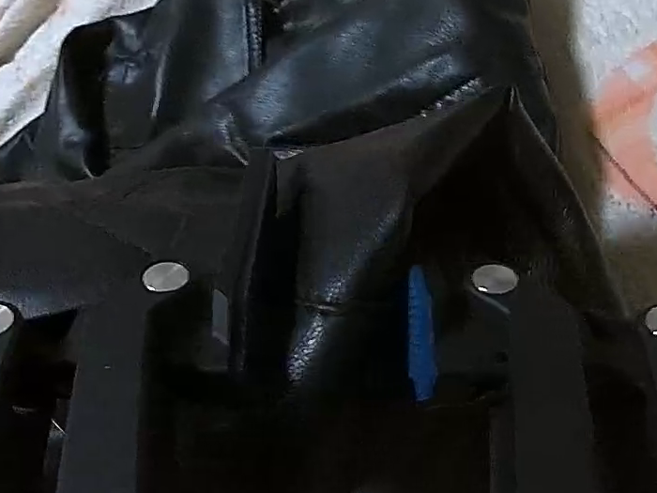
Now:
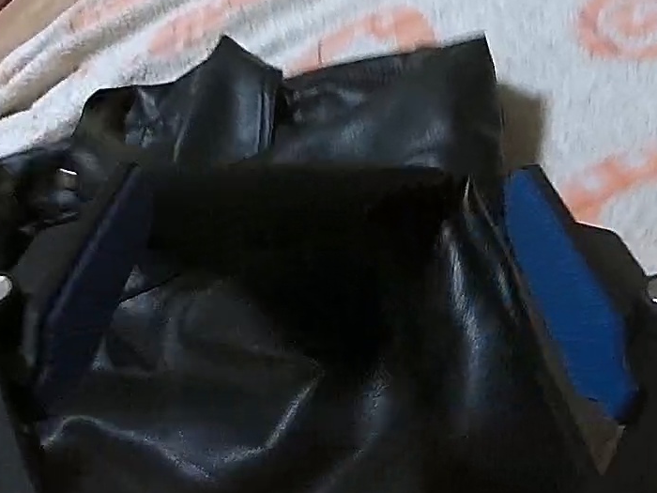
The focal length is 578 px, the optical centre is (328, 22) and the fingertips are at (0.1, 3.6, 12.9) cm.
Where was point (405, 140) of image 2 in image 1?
[415, 36]
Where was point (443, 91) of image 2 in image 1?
out of view
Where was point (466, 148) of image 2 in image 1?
[489, 40]
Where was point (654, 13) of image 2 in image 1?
out of view
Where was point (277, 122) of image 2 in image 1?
[265, 35]
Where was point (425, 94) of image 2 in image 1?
out of view
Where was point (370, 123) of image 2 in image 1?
[371, 22]
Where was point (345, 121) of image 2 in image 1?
[342, 23]
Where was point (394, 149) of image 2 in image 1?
[403, 48]
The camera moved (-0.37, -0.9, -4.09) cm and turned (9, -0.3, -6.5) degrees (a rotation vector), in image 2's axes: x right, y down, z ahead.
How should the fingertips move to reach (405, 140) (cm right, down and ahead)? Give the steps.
Same point in image 1: (415, 36)
Lens distortion: small
Without the rotation = (415, 36) rotated by (-9, 0.3, 6.5) degrees = (412, 138)
Shift in x = 412 - 405 = 7 px, too small to triangulate
Estimated depth ≈ 23.5 cm
Right of the camera = (x - centre x) · depth / focal length = (405 - 328) · 23.5 / 578 = 3.1 cm
Down from the camera = (y - centre y) · depth / focal length = (140 - 22) · 23.5 / 578 = 4.8 cm
From the fingertips = (right, down, depth) - fingertips = (3.1, 4.8, 23.5) - (0.1, 3.6, 12.9) = (3.0, 1.2, 10.6) cm
Between the fingers? no
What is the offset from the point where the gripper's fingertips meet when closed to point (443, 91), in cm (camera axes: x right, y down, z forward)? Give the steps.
Same point in image 1: out of view, so can't triangulate
Estimated depth ≈ 23.8 cm
Right of the camera = (x - centre x) · depth / focal length = (443 - 328) · 23.8 / 578 = 4.7 cm
Down from the camera = (y - centre y) · depth / focal length = (91 - 22) · 23.8 / 578 = 2.8 cm
From the fingertips = (right, down, depth) - fingertips = (4.7, 2.8, 23.8) - (0.1, 3.6, 12.9) = (4.6, -0.8, 10.9) cm
Between the fingers? no
